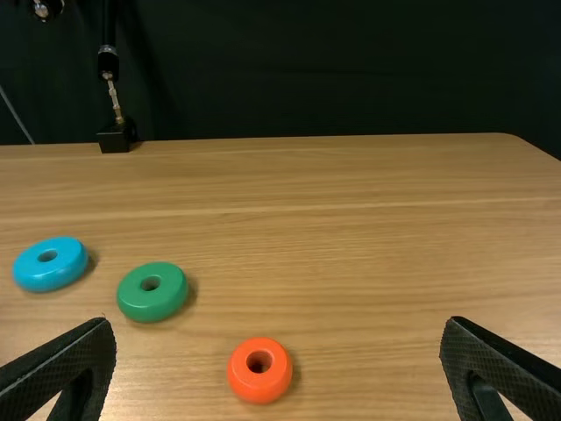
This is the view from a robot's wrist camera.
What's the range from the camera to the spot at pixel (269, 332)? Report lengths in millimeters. 268 millimetres
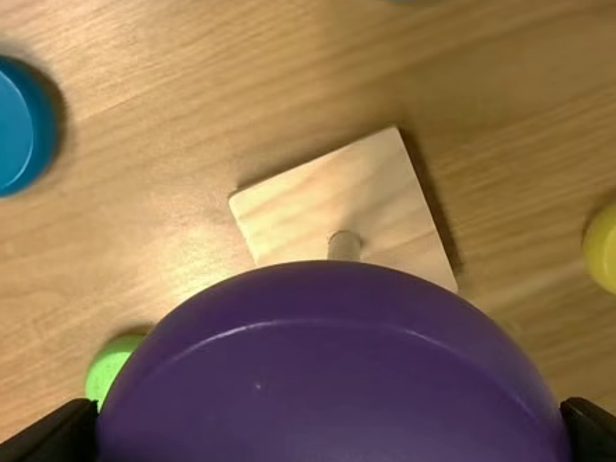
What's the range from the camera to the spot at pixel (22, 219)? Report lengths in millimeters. 280 millimetres
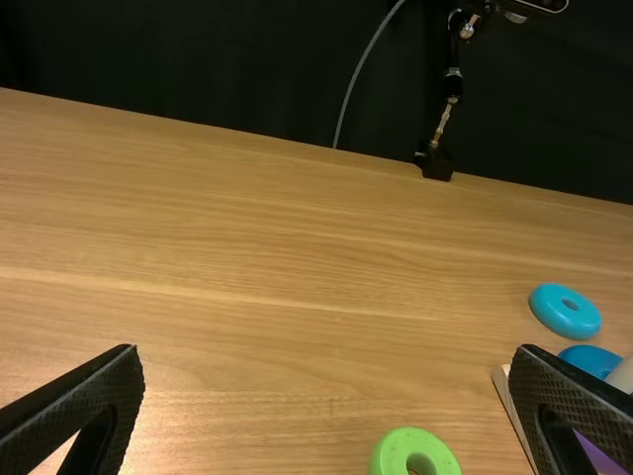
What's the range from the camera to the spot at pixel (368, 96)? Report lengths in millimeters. 655 millimetres
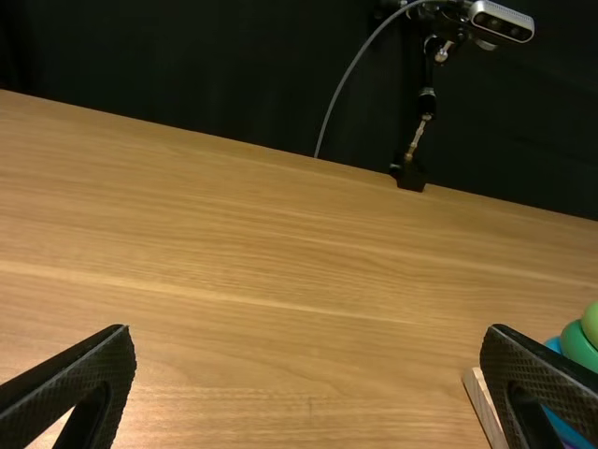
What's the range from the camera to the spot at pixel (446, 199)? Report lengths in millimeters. 620 millimetres
